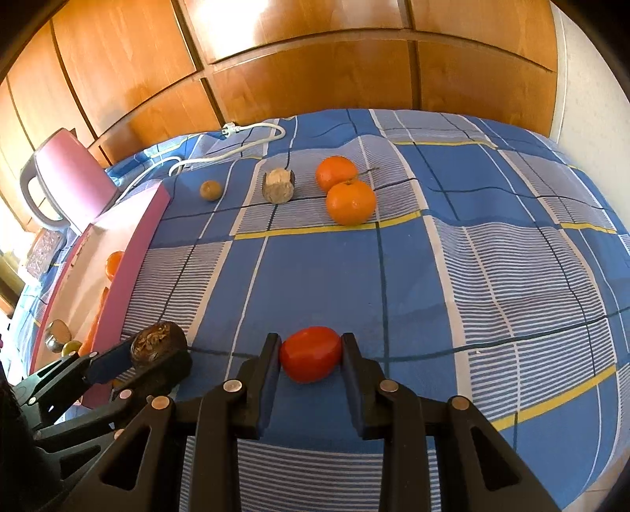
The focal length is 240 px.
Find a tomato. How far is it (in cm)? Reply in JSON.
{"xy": [311, 358], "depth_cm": 10.5}
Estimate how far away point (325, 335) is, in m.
0.11
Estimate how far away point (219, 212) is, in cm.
24.8
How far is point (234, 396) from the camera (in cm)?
7.1
